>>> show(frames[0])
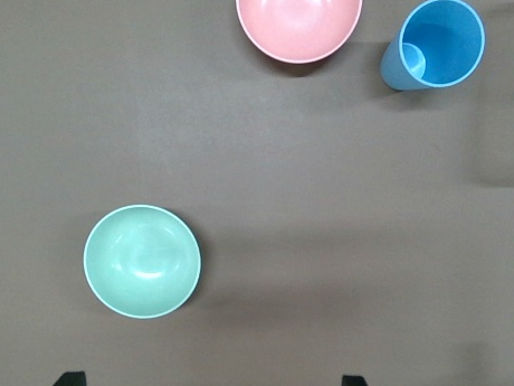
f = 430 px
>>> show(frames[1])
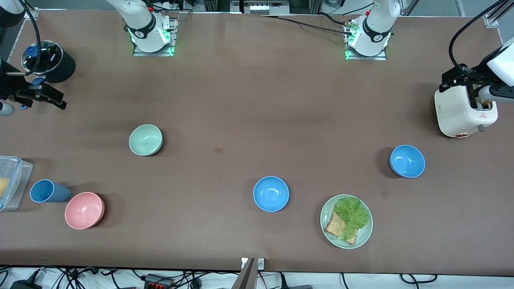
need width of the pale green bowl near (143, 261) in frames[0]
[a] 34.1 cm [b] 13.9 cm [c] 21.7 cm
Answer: b
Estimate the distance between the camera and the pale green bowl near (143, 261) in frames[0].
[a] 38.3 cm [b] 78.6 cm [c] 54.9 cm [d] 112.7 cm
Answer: c
